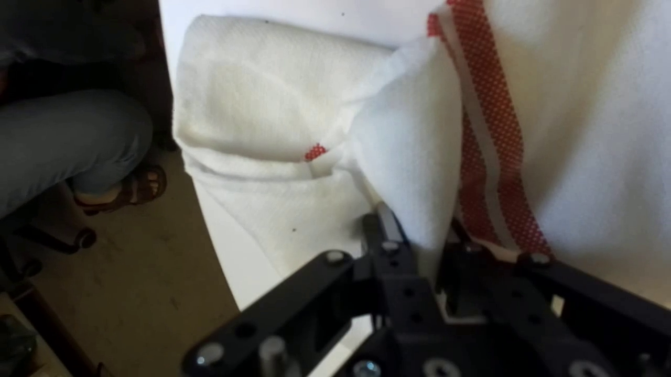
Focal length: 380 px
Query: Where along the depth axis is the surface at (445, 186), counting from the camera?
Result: roughly 131 mm
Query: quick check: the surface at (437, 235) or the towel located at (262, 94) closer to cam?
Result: the surface at (437, 235)
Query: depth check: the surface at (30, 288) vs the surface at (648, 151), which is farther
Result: the surface at (30, 288)
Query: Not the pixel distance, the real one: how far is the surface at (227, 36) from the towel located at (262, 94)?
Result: roughly 28 mm
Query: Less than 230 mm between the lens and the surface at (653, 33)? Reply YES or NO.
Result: YES
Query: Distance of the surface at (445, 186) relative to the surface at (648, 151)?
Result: roughly 72 mm
